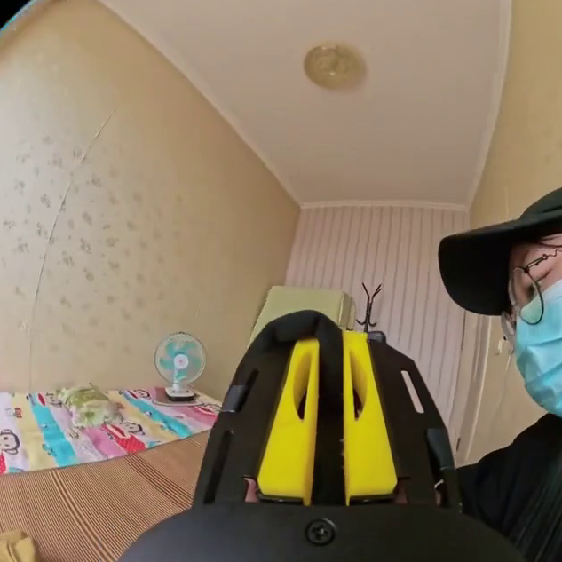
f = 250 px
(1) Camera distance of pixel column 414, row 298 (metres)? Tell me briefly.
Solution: 2.18 m.
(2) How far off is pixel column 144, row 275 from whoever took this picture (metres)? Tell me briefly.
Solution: Roughly 1.67 m.
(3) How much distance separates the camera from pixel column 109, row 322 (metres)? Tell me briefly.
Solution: It's 1.44 m away.
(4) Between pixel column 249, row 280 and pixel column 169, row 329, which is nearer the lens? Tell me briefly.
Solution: Pixel column 169, row 329 is nearer.
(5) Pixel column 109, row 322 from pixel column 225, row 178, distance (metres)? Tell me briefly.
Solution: Looks like 1.52 m.
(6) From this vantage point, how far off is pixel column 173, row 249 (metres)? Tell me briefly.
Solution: I'd estimate 1.87 m.
